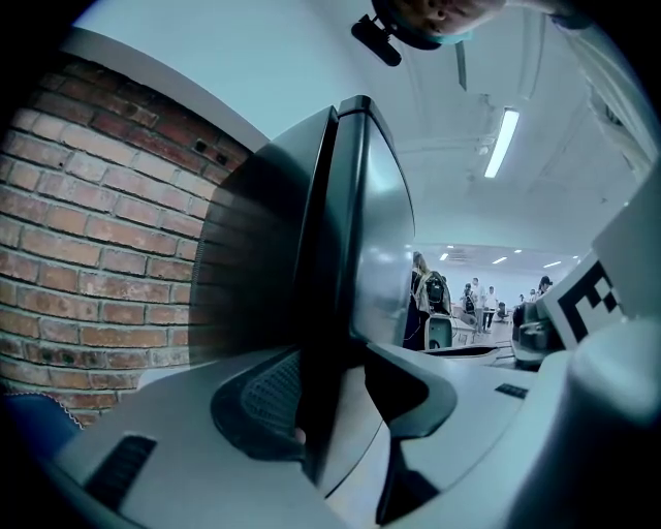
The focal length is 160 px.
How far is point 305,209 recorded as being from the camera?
0.106 metres

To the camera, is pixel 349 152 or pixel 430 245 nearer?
pixel 349 152

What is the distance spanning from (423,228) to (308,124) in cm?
347.0

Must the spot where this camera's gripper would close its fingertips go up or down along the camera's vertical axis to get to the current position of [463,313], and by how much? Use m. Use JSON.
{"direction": "down", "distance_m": 1.169}

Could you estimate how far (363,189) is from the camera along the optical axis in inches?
3.87

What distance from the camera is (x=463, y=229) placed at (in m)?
2.526

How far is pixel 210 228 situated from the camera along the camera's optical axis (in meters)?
0.207

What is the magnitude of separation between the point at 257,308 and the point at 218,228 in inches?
5.53

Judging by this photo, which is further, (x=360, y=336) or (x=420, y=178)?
(x=420, y=178)

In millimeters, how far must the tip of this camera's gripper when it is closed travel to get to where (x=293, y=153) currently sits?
162

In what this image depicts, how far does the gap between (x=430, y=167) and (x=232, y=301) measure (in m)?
3.062

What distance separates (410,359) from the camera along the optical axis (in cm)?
6.6

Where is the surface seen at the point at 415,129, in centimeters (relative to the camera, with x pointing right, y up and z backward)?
(111.8, 181.2, -154.3)

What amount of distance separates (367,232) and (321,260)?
0.117ft

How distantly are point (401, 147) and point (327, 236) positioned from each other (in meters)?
2.304

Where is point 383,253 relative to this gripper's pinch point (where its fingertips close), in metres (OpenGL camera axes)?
(0.033, 0.063, -0.010)

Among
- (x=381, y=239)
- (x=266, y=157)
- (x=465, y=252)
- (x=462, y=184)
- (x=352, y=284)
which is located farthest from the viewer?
(x=465, y=252)

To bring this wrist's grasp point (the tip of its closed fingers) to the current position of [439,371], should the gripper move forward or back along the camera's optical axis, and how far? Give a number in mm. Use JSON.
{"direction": "back", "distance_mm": 59}

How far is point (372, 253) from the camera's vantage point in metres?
0.107

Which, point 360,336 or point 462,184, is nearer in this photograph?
point 360,336

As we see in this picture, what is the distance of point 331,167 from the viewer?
10.6cm

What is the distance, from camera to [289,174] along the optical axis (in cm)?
12.0

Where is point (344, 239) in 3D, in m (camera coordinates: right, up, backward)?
(0.008, 0.016, -0.095)

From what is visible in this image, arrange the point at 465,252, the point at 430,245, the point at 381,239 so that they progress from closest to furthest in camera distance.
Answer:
the point at 381,239
the point at 430,245
the point at 465,252

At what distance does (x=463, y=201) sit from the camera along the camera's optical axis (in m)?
2.492

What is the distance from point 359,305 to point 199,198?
505 mm

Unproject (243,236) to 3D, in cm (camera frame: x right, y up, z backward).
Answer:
(-8.6, 2.9, -14.0)
